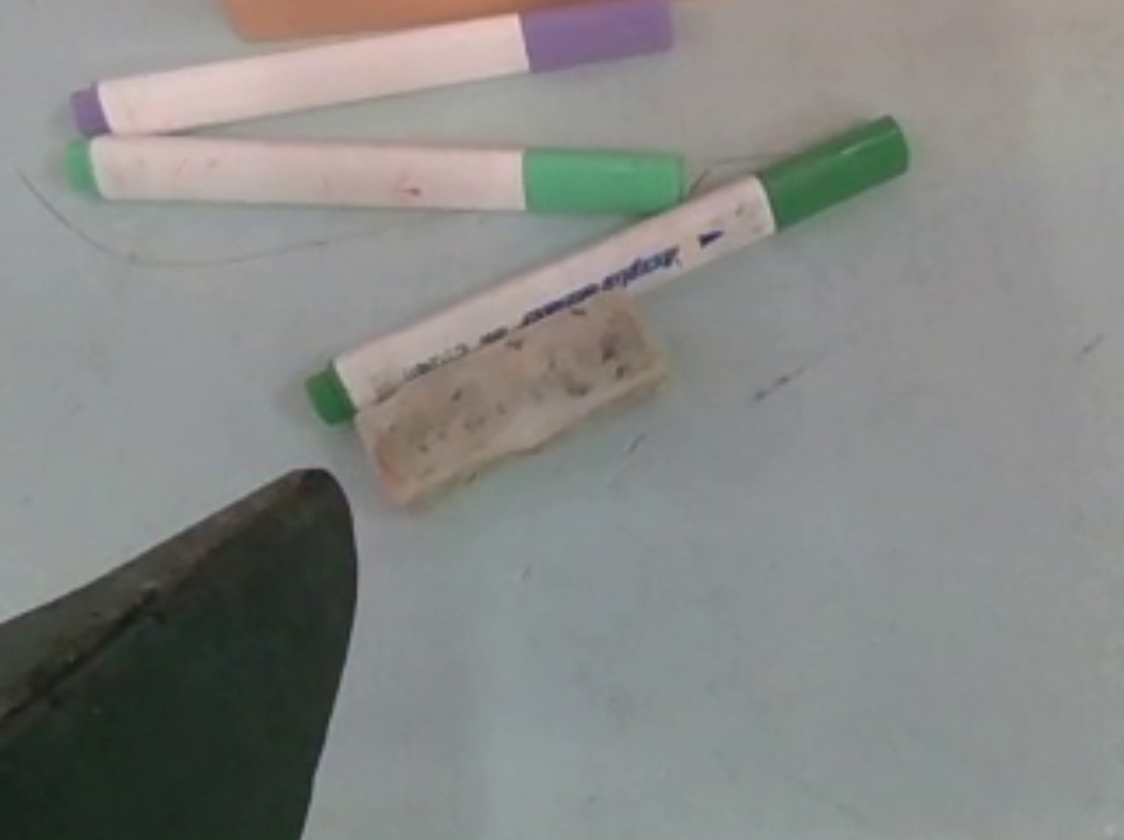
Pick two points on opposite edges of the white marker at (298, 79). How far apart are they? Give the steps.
Actual size ~ 12.2 cm
Edge pixels: (73, 115), (672, 20)
Size in the image = sqrt((672 - 73)**2 + (115 - 20)**2) = 606 px
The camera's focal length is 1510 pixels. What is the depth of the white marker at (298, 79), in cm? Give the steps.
Depth = focal length * actual size / size in the image = 1510 * 12.2 / 606 = 30.4 cm
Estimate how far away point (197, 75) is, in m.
0.30
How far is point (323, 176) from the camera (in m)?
0.29
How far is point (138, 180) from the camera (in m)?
0.30
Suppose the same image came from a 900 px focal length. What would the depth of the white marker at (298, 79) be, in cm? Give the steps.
Depth = focal length * actual size / size in the image = 900 * 12.2 / 606 = 18.1 cm
